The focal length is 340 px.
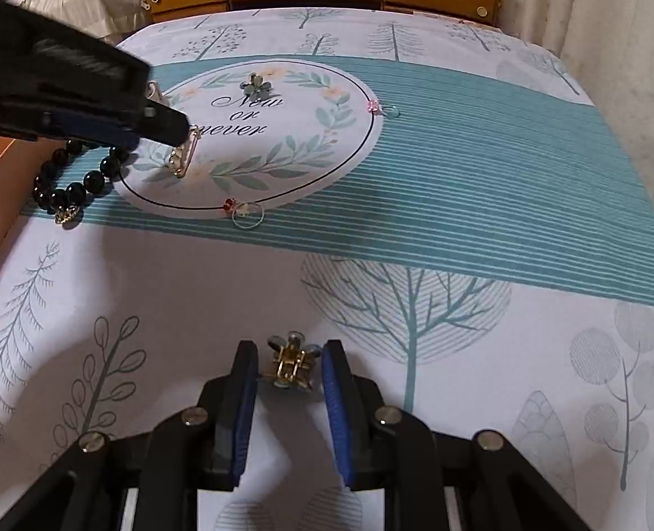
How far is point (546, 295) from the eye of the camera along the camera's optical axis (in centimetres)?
14.3

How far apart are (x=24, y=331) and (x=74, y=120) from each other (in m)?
0.121

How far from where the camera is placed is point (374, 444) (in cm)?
7.6

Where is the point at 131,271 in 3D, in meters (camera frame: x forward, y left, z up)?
(0.154, 0.099, -0.003)

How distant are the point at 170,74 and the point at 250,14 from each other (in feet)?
0.677

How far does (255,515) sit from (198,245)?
126mm

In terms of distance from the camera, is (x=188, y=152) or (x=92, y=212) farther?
(x=188, y=152)

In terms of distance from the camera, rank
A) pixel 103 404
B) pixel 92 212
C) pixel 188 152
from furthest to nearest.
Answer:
pixel 188 152 → pixel 92 212 → pixel 103 404

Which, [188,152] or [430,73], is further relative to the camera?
[430,73]

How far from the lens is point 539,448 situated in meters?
0.106

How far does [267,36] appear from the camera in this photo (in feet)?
1.069

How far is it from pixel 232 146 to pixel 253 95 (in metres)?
0.062

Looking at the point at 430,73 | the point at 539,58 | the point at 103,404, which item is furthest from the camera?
the point at 539,58

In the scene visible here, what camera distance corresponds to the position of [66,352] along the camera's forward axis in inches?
5.04

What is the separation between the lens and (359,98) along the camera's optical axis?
236mm

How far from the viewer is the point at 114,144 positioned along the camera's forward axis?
0.164 metres

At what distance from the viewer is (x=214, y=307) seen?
14.4 cm

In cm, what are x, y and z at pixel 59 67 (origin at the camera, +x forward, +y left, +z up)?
(6.3, 7.5, 5.8)

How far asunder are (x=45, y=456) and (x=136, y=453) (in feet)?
0.319

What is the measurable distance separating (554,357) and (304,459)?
0.382 ft

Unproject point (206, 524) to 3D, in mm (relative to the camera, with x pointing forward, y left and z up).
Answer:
(93, 41, -96)

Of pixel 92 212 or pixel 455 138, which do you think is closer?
pixel 92 212

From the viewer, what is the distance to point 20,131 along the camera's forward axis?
0.388ft
